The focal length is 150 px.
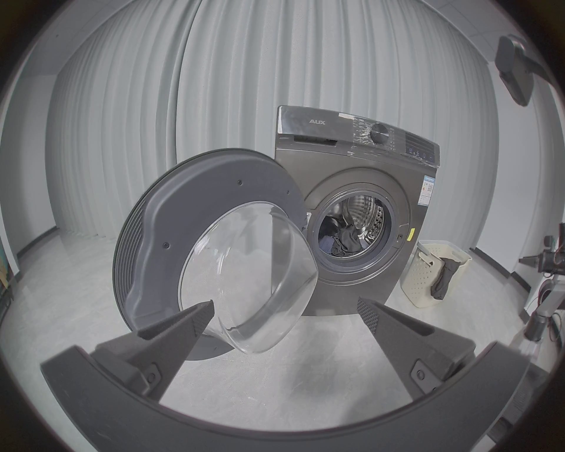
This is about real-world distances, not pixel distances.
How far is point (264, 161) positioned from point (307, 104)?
0.797 meters

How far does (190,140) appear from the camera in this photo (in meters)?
0.818

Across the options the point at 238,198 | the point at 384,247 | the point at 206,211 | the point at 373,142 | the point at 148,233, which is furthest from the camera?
the point at 384,247

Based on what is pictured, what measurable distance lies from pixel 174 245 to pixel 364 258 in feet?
2.091

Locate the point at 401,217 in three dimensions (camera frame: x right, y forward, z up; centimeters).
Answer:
(43.2, 47.2, 3.0)

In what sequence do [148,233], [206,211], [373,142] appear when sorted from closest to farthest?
[148,233] < [206,211] < [373,142]

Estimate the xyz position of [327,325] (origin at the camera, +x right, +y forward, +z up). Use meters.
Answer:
(0.213, 0.633, -0.477)

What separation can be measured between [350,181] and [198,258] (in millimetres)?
442

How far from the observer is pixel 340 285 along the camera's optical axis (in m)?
0.584

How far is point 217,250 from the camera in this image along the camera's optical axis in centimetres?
19.7

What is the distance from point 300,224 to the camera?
1.335ft

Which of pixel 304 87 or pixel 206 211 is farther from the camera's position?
pixel 304 87

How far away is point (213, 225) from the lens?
197 mm

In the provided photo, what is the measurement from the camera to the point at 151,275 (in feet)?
0.459

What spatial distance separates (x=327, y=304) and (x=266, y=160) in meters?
0.652

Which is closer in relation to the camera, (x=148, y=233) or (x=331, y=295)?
(x=148, y=233)

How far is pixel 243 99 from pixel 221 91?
0.162 m

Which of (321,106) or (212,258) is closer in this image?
(212,258)

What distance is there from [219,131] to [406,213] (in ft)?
3.533

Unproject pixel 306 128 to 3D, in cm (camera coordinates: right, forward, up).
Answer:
(6.2, 36.2, 25.8)

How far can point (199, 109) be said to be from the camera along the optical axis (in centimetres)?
74.2

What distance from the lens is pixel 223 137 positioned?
0.852m

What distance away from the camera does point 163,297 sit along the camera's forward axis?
157 millimetres
